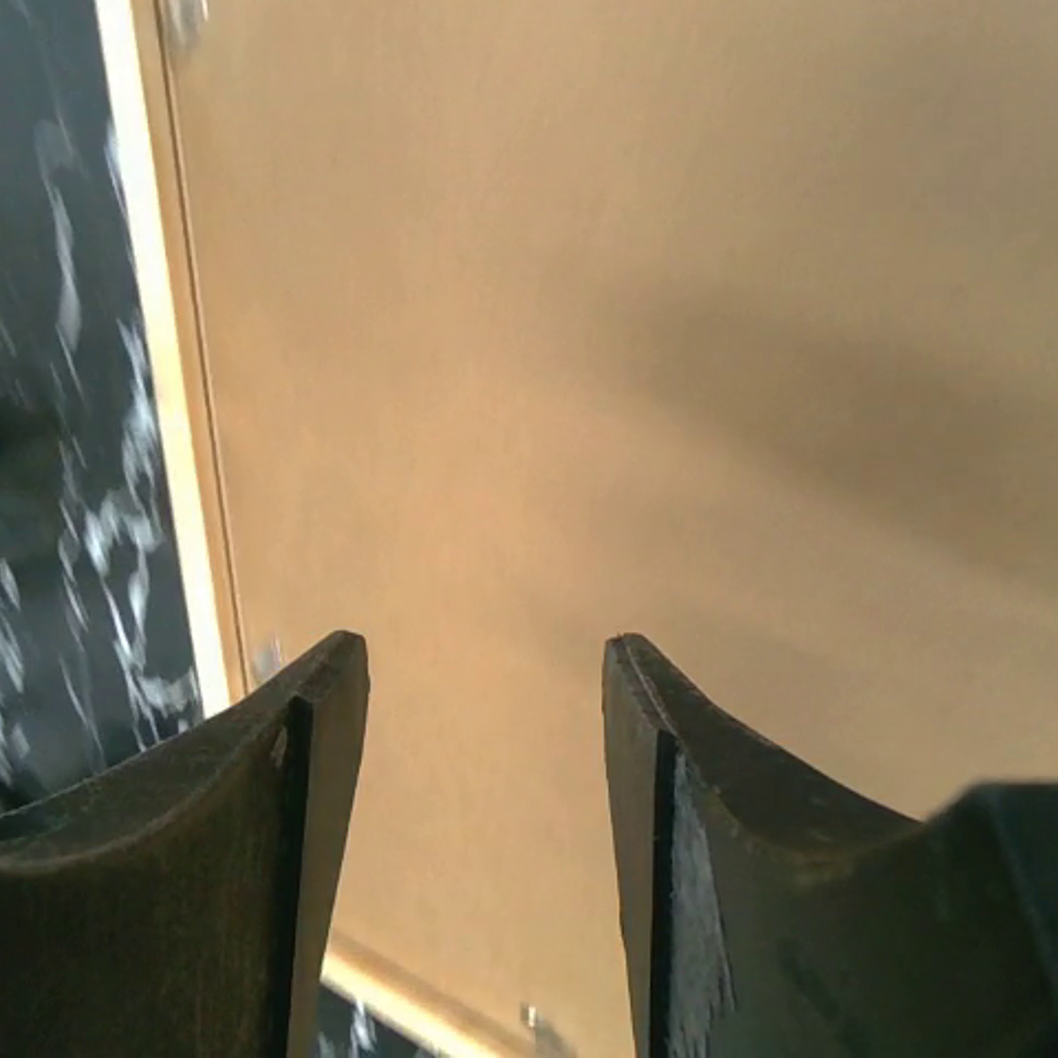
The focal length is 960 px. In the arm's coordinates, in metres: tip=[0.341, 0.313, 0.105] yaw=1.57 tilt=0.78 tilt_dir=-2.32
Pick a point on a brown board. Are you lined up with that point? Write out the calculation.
Brown board: at (827, 331)
Where the gripper would land if lowered vertically: (693, 514)
Error right in the picture ≈ 0.025 m
Error up in the picture ≈ 0.042 m
Picture right, in the arm's axes = (cos(yaw), sin(yaw)) = (cos(1.57), sin(1.57)) = (0.001, 1.000)
Picture up, in the arm's axes = (-sin(yaw), cos(yaw)) = (-1.000, 0.001)
Move = error right · picture right + error up · picture up = 0.025 · (0.001, 1.000) + 0.042 · (-1.000, 0.001) = (-0.042, 0.025) m
Goal = tip + move = (0.341, 0.313) + (-0.042, 0.025) = (0.299, 0.338) m
Length of the move = √((-0.042)² + 0.025²) = 0.049 m
Lined up (within 0.02 m)? 0.049 ≥ 0.02, so no
